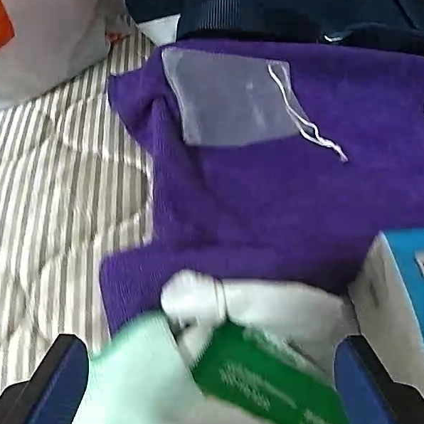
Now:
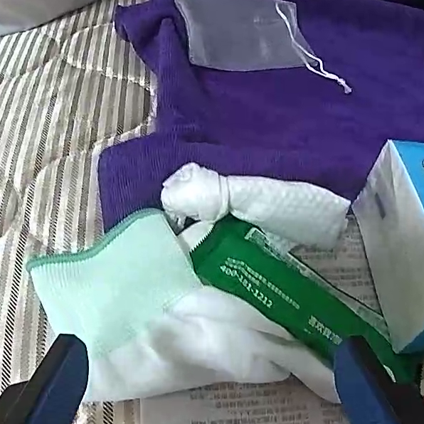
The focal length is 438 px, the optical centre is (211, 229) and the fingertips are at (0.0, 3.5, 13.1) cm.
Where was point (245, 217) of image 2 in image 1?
[242, 319]
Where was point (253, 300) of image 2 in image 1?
[251, 404]
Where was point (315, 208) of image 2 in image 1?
[310, 305]
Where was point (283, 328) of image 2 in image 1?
out of view
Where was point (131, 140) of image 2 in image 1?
[130, 246]
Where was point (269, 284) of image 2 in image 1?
[266, 384]
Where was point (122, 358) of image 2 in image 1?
out of view
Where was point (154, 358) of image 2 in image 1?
out of view
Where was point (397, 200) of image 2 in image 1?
[389, 295]
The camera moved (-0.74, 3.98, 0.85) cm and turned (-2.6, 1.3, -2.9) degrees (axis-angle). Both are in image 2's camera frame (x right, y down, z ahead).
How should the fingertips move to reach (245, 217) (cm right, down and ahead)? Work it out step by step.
Match in image 1: (242, 319)
Lens distortion: small
Without the rotation = (242, 319) rotated by (2.6, -1.3, 2.9) degrees = (228, 300)
Disparity in y = 300 - 217 = 83 px
Pixels from centre = 300 - 229 = 71 px
Depth = (focal length * move down - pixels from centre * move ahead) / disparity = (438 * 3.98 - 71 * 0.85) / 83 = (1743.24 - 60.35) / 83 = 1682.89 / 83 = 20.3 cm
Right of the camera = (x - centre x) * depth / focal length = (245 - 211) * 20.3 / 438 = 1.6 cm
Down from the camera = (y - centre y) * depth / focal length = (217 - 229) * 20.3 / 438 = -0.6 cm
From the fingertips = (right, down, depth) - fingertips = (1.6, -0.6, 20.3) - (0.0, 3.5, 13.1) = (1.6, -4.1, 7.2) cm
Between the fingers? no
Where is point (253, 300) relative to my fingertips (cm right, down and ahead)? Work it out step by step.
Match in image 1: (251, 404)
Lens distortion: too large to triangulate
Estimated depth ~ 17.6 cm
Right of the camera = (x - centre x) * depth / focal length = (253 - 211) * 17.6 / 438 = 1.7 cm
Down from the camera = (y - centre y) * depth / focal length = (300 - 229) * 17.6 / 438 = 2.9 cm
From the fingertips = (right, down, depth) - fingertips = (1.7, 2.9, 17.6) - (0.0, 3.5, 13.1) = (1.7, -0.6, 4.5) cm
Between the fingers? no
